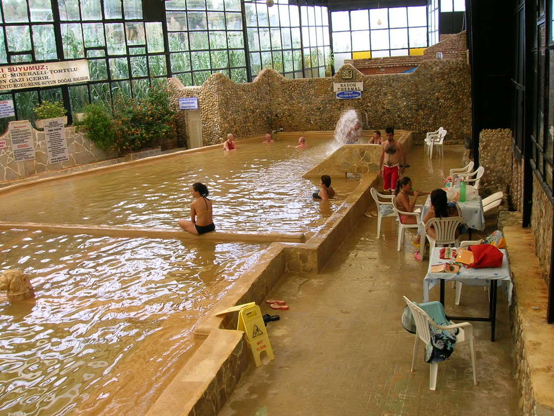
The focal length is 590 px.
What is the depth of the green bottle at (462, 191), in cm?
882.8
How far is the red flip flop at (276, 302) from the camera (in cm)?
707.4
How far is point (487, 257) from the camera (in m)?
5.789
